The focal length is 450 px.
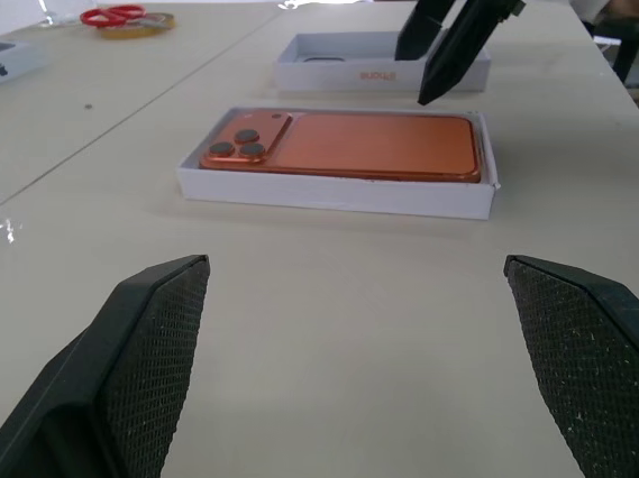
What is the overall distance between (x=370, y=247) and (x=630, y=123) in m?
0.223

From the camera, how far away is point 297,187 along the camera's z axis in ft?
0.789

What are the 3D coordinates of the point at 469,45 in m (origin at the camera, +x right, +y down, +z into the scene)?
(0.096, -0.124, 0.282)

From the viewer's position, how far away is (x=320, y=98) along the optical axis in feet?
1.204

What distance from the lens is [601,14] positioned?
90.9cm

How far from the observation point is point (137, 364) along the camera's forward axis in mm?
65

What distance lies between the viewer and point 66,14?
658mm

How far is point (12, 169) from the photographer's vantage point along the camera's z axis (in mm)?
306

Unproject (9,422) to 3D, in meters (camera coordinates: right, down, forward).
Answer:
(-0.039, 0.023, 0.056)

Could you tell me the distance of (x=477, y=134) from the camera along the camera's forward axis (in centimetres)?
26.6

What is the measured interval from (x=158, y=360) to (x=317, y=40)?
43.9 cm

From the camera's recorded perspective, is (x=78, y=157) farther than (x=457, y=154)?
Yes

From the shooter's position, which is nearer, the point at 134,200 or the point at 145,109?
the point at 134,200

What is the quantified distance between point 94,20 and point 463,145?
578mm

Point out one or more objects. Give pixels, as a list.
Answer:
- phone [346, 146]
- lid [346, 62]

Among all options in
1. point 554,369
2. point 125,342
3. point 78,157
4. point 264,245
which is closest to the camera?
point 125,342

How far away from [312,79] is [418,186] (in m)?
0.202

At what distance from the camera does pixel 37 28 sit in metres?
0.679
